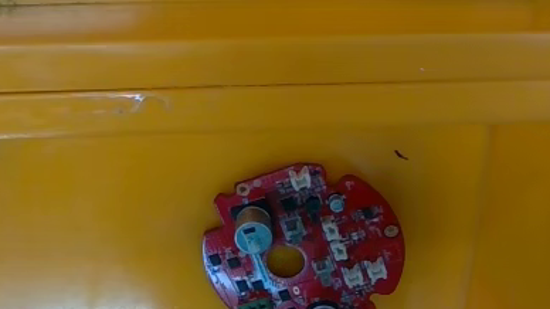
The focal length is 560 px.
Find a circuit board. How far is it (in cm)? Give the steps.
Position in the image: (279, 248)
Edges: (205, 263), (403, 238)
Span in the image = √((403 - 205)² + (263 - 238)²) = 200 px
Actual span ≈ 9.2 cm
Distance from the camera = focal length · actual span / span in the image = 560 · 9.2 / 200 = 25.8 cm
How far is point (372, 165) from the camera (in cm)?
25.4
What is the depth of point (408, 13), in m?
0.210
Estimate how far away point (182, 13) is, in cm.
21.8
